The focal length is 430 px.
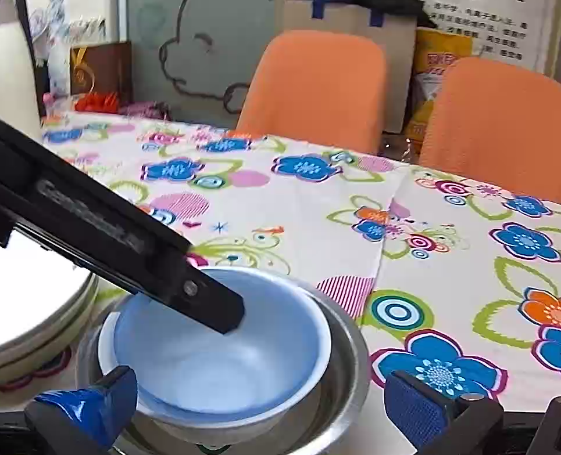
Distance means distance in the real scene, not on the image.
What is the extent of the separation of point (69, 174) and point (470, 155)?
37.59 inches

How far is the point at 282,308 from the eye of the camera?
0.688 feet

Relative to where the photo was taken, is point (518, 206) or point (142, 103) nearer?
point (518, 206)

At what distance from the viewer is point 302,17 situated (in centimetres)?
124.1

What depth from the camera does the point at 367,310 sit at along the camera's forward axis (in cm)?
30.5

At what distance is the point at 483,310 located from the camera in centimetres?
31.1

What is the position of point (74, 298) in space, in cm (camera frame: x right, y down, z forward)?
(-12.6, 4.2, 24.2)

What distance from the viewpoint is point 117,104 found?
5.525ft

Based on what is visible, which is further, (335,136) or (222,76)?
(222,76)

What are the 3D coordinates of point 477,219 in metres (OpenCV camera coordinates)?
(0.221, -0.013, 0.453)

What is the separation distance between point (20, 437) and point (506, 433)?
0.106 m

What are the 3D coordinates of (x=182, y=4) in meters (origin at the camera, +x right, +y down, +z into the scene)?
(-0.397, -0.938, 1.609)

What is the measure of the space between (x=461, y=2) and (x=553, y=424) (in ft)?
4.765

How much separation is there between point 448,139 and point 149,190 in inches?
28.09

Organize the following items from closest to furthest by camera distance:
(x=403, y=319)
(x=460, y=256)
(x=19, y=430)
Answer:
(x=19, y=430)
(x=403, y=319)
(x=460, y=256)

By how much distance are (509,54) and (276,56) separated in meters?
0.778

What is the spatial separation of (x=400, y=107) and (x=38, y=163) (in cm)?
126.0

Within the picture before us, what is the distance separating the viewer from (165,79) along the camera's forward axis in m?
1.794

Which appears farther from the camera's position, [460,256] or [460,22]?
[460,22]

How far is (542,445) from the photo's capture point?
64mm

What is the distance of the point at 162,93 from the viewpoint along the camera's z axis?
1831mm

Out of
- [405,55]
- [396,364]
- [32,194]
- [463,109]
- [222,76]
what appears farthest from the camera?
[222,76]

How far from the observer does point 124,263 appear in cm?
12.1
